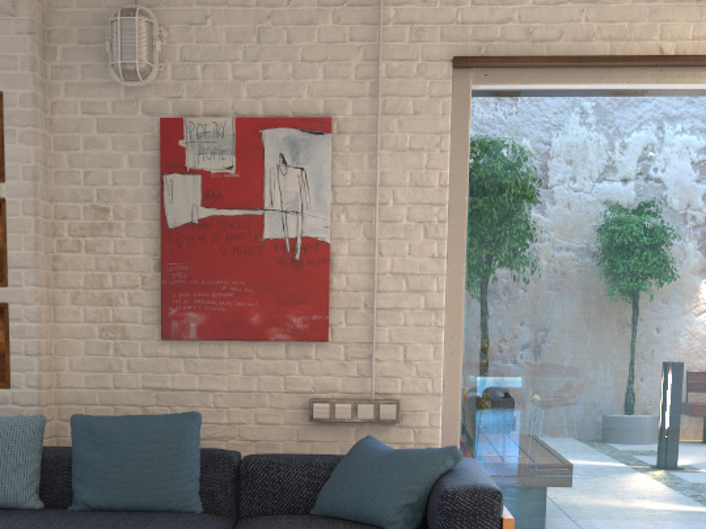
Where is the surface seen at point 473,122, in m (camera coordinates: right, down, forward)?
(0.52, -0.60, 5.25)

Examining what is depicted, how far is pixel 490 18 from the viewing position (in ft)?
17.0

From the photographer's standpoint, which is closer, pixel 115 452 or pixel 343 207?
pixel 115 452

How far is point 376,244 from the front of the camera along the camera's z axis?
16.7 ft

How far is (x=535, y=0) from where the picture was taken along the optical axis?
5.18 metres

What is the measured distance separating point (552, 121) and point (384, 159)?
75 centimetres

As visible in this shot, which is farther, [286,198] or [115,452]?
[286,198]

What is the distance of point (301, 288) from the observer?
509 cm

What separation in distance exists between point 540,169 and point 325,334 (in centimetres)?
118

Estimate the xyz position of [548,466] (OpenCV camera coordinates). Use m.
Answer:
(0.89, 0.91, 5.15)

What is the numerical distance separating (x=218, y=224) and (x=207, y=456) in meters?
1.05

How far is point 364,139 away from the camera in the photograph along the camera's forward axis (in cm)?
516

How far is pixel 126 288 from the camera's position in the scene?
514 centimetres

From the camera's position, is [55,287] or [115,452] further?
[55,287]

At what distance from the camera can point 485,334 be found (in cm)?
519

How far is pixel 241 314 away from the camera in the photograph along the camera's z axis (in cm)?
509

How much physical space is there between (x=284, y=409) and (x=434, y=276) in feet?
2.87

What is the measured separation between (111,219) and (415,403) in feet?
5.16

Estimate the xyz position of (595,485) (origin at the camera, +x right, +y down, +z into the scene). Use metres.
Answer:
(1.10, 0.99, 5.14)

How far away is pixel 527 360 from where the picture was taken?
5178mm

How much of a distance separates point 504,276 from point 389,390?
28.2 inches
